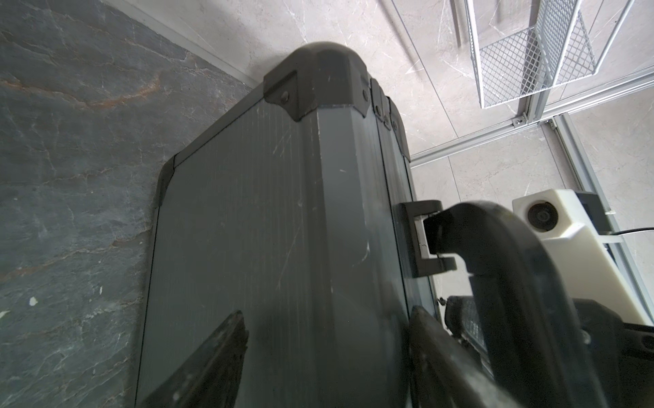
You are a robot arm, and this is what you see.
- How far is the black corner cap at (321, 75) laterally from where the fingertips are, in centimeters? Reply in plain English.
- Should be 0.2 cm to the left.
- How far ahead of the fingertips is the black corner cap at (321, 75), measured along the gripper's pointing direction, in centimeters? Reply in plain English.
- 6.0 cm in the pointing direction.
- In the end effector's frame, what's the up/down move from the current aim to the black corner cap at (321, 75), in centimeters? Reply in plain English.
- That's 8.7 cm up, gripper frame.
